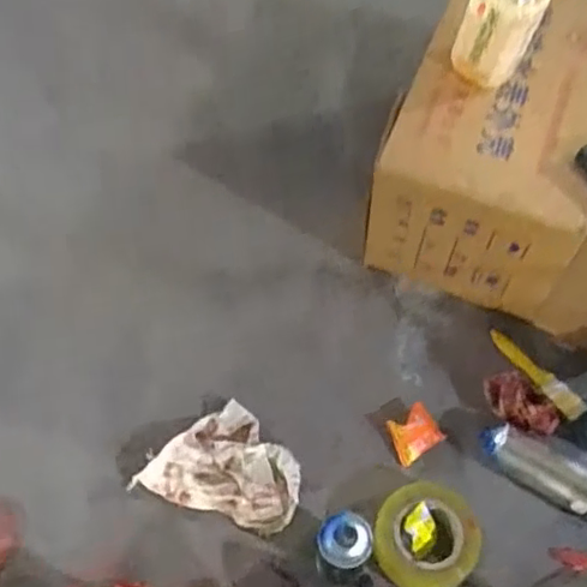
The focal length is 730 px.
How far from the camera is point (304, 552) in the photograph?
101.7 centimetres

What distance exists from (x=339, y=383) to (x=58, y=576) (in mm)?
486

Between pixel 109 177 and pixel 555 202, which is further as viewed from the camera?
pixel 109 177

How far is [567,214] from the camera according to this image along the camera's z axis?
967 mm

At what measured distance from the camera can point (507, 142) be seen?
3.372ft

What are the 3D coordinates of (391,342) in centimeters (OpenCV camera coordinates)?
(15.8, 7.8, 116.4)

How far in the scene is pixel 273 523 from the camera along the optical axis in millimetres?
1034

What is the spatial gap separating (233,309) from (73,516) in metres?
0.404

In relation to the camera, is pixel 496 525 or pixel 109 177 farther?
pixel 109 177

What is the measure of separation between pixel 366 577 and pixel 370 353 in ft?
1.108

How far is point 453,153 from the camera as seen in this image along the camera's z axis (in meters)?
1.043

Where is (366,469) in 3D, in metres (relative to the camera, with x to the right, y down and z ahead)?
(0.109, 0.262, 1.089)

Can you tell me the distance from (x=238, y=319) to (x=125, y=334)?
0.213 metres

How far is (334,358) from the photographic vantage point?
46.09 inches

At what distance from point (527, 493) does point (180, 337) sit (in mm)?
602

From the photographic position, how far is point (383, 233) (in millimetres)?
1135

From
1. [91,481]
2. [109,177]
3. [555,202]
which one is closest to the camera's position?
[555,202]

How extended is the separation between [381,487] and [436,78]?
0.613 meters

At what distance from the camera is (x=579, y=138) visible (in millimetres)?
1016

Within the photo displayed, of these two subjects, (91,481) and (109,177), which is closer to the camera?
(91,481)

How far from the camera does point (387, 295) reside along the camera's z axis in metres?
1.194

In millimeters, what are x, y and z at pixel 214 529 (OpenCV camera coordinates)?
(-112, 335, 1042)

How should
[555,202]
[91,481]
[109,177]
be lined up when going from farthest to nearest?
1. [109,177]
2. [91,481]
3. [555,202]
